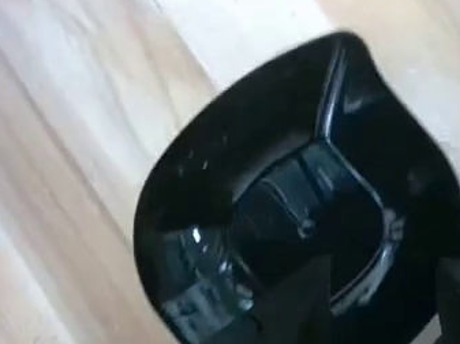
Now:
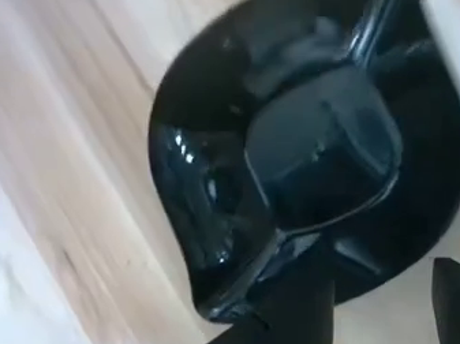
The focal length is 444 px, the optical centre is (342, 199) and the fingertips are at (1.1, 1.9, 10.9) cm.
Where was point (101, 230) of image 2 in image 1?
[2, 302]
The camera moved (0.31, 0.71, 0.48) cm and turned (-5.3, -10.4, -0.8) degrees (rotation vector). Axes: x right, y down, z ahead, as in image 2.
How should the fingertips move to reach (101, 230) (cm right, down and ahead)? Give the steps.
Match in image 1: (2, 302)
Lens distortion: small
With the camera's turn undone = (2, 302) rotated by (5.3, 10.4, 0.8) degrees = (118, 247)
Disparity in x = 118 − 101 = 17 px
Pixels from centre = 118 − 342 = -224 px
Depth = (focal length × move right − pixels from centre × move ahead) ÷ disparity = (444 × 0.31 − (-224) × 0.48) ÷ 17 = (137.64 − (-107.52)) ÷ 17 = 245.16 ÷ 17 = 14.4 cm
Right of the camera = (x − centre x) × depth ÷ focal length = (101 − 342) × 14.4 ÷ 444 = -7.8 cm
Down from the camera = (y − centre y) × depth ÷ focal length = (230 − 199) × 14.4 ÷ 444 = 1.0 cm
Offset = (right, down, depth) − fingertips = (-7.8, 1.0, 14.4) − (1.1, 1.9, 10.9) = (-8.9, -0.9, 3.5) cm
If I closed now, would that point be between the fingertips? no
